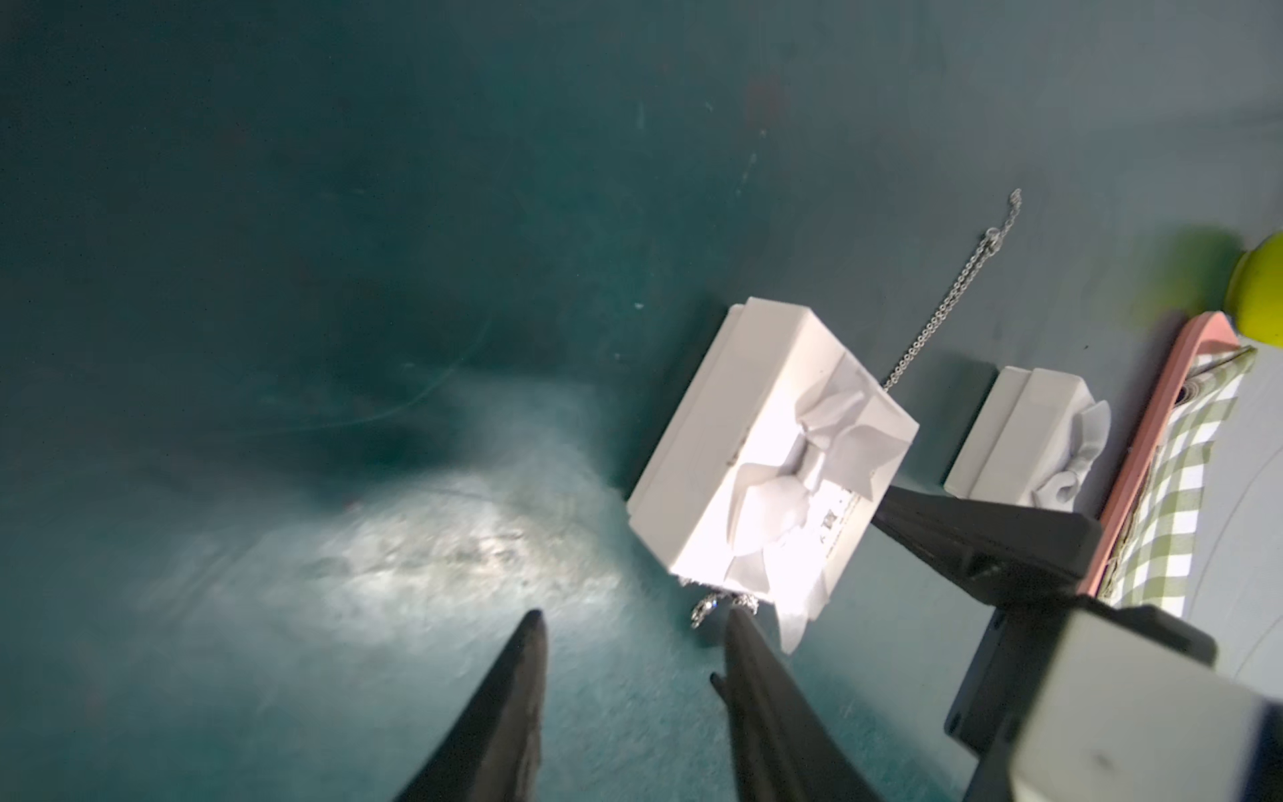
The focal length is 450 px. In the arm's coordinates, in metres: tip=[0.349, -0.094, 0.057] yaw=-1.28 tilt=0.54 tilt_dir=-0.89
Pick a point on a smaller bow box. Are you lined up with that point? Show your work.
Smaller bow box: pixel (786, 441)
Going straight down, the gripper lands at: (559, 527)
Error right in the image: about 0.052 m
Error up in the image: about 0.029 m
Image right, in the arm's axes = (cos(yaw), sin(yaw)) = (cos(-1.28), sin(-1.28)) = (0.287, -0.958)
Image up, in the arm's axes = (-sin(yaw), cos(yaw)) = (0.958, 0.287)
Move = error right * image right + error up * image up = 0.052 * (0.287, -0.958) + 0.029 * (0.958, 0.287) = (0.043, -0.041) m
Target = tip + move = (0.349, -0.094) + (0.043, -0.041) = (0.392, -0.135) m
Distance to move = sqrt(0.043^2 + (-0.041)^2) = 0.059 m
Lined up (within 0.02 m)? 0.059 >= 0.02, so no
